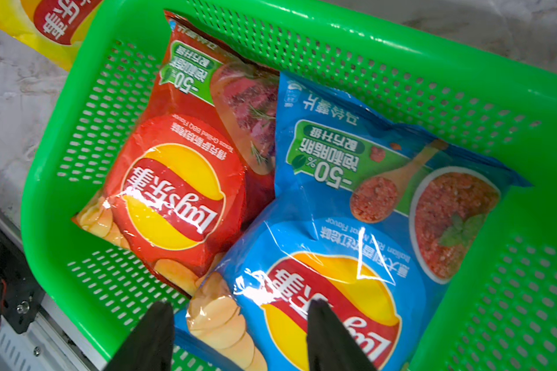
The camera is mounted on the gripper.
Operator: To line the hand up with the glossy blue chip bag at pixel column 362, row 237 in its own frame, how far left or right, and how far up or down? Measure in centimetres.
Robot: The gripper should go 7.1 cm right and 3.4 cm down.
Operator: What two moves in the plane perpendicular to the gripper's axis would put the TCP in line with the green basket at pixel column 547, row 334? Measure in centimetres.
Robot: The alignment correction needed for the green basket at pixel column 547, row 334 in the end effector's frame is 16.1 cm right and 6.4 cm down.
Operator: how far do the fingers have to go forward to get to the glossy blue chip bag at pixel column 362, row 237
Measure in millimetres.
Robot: 71 mm more.
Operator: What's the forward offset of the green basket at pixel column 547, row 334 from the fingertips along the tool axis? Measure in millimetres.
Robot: About 36 mm along the axis.
